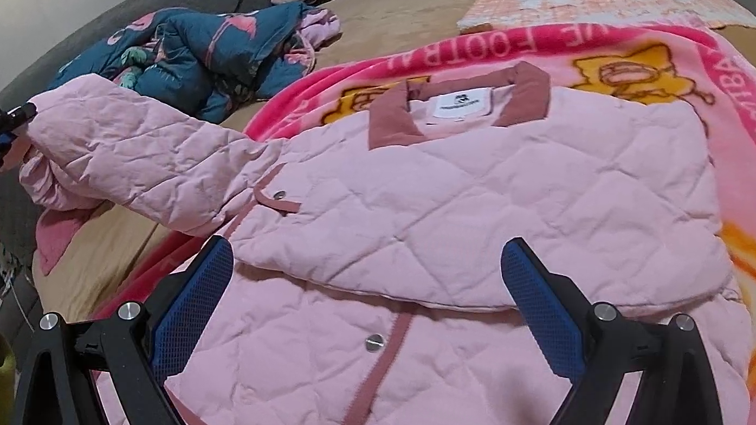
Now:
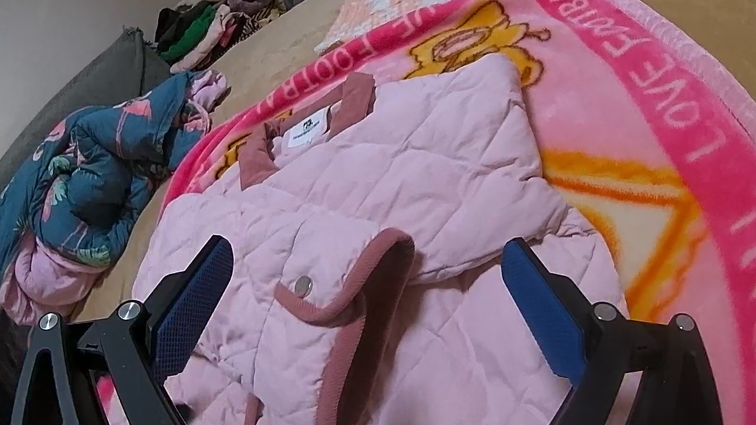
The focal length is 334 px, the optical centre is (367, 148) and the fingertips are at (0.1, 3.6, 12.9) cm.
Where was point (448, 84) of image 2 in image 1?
[650, 115]
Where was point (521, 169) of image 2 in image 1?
[715, 226]
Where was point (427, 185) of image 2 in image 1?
[637, 214]
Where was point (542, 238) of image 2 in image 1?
[714, 296]
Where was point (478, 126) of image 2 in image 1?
[686, 171]
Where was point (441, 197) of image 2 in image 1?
[649, 231]
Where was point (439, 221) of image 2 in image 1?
[645, 254]
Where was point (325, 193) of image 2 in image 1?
[510, 183]
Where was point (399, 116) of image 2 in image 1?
[602, 130]
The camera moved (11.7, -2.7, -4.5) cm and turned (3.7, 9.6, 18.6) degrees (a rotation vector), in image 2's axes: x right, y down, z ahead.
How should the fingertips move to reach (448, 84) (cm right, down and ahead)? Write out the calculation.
Same point in image 1: (650, 115)
Lens distortion: too large to triangulate
Depth by eye ~ 30.4 cm
Right of the camera ~ 7.7 cm
Down from the camera ~ -6.0 cm
Offset = (right, down, depth) - fingertips = (7.7, -6.0, 30.4) - (0.1, 3.6, 12.9) = (7.6, -9.6, 17.5) cm
Between the fingers? no
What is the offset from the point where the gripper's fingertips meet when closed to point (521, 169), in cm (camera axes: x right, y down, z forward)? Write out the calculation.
Same point in image 1: (715, 226)
Lens distortion: too large to triangulate
Depth by eye ~ 20.9 cm
Right of the camera ~ 10.5 cm
Down from the camera ~ 1.4 cm
Offset = (right, down, depth) - fingertips = (10.5, 1.4, 20.9) - (0.1, 3.6, 12.9) = (10.4, -2.2, 8.0) cm
Between the fingers? no
